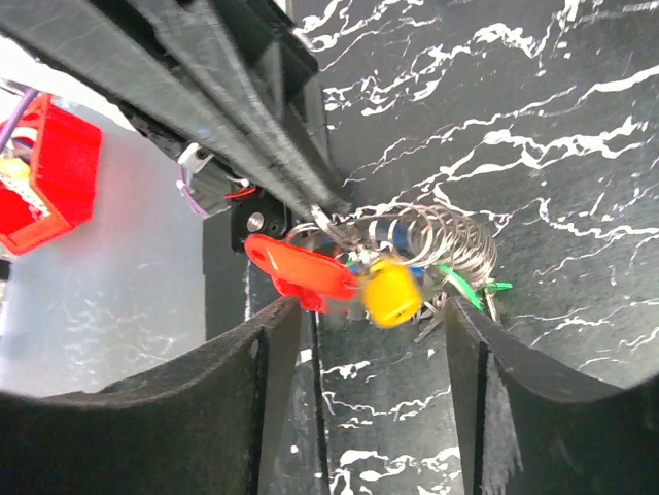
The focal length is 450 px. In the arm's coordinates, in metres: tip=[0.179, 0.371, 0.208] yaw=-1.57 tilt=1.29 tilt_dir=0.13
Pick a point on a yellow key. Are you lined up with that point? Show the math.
Yellow key: at (391, 296)
Where the gripper would land if it went straight down: (373, 306)
Error right in the picture ≈ 0.007 m
Error up in the picture ≈ 0.003 m
Picture right, in the arm's axes = (cos(yaw), sin(yaw)) = (cos(-1.57), sin(-1.57)) = (0.001, -1.000)
Picture up, in the arm's axes = (-sin(yaw), cos(yaw)) = (1.000, 0.001)
Move = error right × picture right + error up × picture up = 0.007 × (0.001, -1.000) + 0.003 × (1.000, 0.001) = (0.003, -0.007) m
Target = tip + move = (0.179, 0.371) + (0.003, -0.007) = (0.182, 0.364) m
Distance to move = √(0.003² + (-0.007)²) = 0.008 m
Lined up (within 0.02 m)? 0.008 < 0.02, so yes
